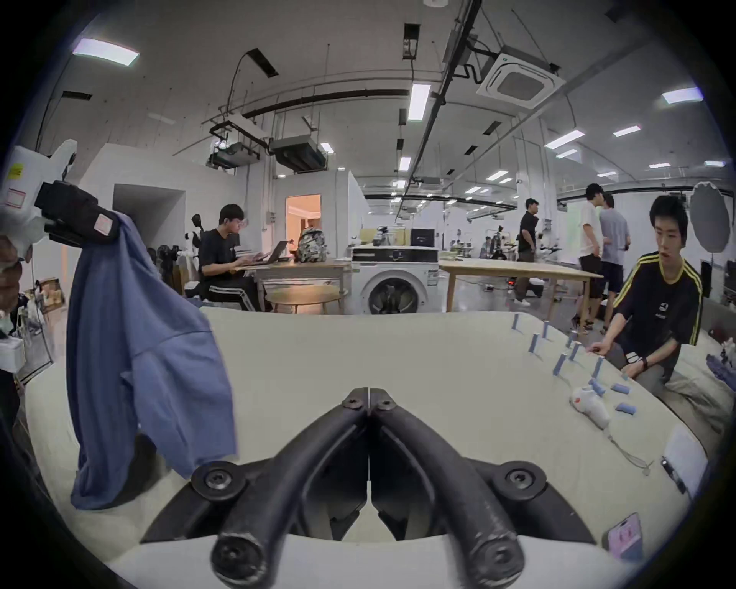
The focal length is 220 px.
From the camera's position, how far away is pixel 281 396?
42.3 centimetres

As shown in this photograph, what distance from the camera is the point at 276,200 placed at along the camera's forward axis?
6023 mm

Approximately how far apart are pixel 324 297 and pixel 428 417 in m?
1.48

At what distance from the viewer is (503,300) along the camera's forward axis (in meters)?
3.36

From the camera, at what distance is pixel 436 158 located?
751.6 cm

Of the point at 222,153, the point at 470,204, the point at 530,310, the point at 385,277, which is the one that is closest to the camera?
the point at 385,277

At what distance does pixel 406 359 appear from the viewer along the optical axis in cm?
58.9

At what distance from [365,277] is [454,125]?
757.1 centimetres

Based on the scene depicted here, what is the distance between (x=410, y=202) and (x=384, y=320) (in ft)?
25.63

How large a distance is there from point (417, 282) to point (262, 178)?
597.4 centimetres

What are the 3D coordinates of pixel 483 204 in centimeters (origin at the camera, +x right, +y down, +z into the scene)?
(432.2, -338.3, 697.7)

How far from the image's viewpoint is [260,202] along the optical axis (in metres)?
5.32

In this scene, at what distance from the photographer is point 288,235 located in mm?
6342

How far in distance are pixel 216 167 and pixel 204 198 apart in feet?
4.08

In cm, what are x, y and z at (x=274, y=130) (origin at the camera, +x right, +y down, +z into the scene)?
(-265.6, -464.9, 465.9)

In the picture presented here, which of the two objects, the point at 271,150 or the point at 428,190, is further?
the point at 428,190

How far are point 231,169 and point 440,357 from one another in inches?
286.54

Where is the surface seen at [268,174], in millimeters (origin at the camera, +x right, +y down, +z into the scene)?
(-2939, -3570, 5408)

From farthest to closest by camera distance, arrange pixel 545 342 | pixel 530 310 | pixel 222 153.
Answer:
pixel 222 153 → pixel 530 310 → pixel 545 342

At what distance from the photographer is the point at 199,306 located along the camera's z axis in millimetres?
979

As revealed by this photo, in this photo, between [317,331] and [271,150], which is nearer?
[317,331]

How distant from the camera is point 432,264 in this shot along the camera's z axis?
1393mm

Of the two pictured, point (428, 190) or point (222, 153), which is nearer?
point (222, 153)
